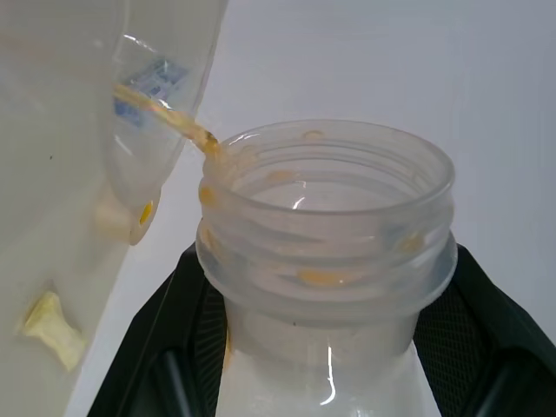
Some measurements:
What is the depth value of the surface at (466, 385), in inches? 2.6 in
what's the real distance the surface at (226, 309) to the surface at (537, 338)
(in inches) 2.3 in
what is distance of the surface at (226, 309) to the camera
(in inches) 2.9 in
Depth reading at the surface at (192, 296), in inches? 2.6 in
Depth reading at the surface at (140, 328), in inches? 2.4 in
please estimate depth for the surface at (222, 316)
(in inches) 2.9 in
How far off is the surface at (396, 326) from whoever took this picture, in inches? 2.9 in
Depth of the surface at (537, 338) from the viewer, in inches? 2.4 in
